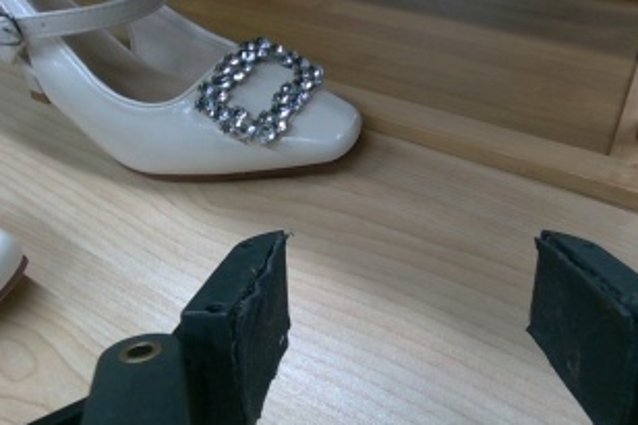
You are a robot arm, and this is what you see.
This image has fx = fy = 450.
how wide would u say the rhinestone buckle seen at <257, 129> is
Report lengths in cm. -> Just about 4.0 centimeters.
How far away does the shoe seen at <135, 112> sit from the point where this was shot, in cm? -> Somewhere near 19.0 centimeters.
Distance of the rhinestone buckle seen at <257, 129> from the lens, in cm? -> I'd say 18.6 centimeters.
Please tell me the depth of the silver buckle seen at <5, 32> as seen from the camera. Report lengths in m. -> Depth: 0.181 meters.
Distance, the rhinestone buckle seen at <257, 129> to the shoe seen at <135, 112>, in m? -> They're about 0.054 meters apart.
